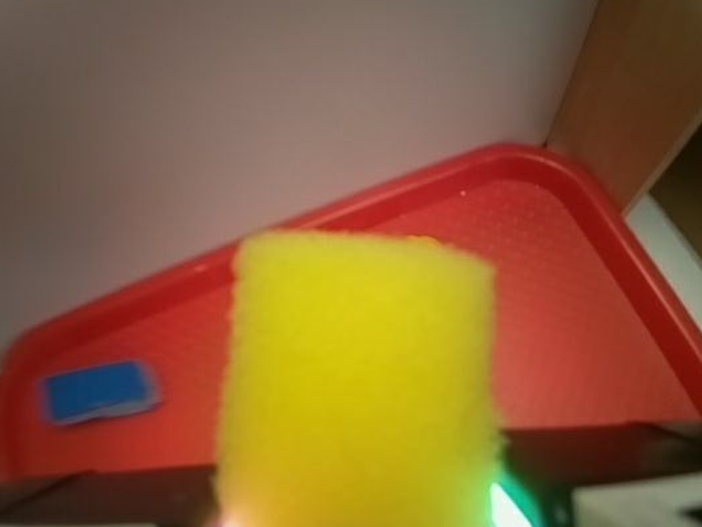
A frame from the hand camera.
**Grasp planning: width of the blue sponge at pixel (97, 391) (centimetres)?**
3.2 cm

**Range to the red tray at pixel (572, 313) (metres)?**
0.249 m

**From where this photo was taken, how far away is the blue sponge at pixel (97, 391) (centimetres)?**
25.1 cm

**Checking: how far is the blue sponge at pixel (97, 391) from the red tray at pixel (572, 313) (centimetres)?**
28.0 cm

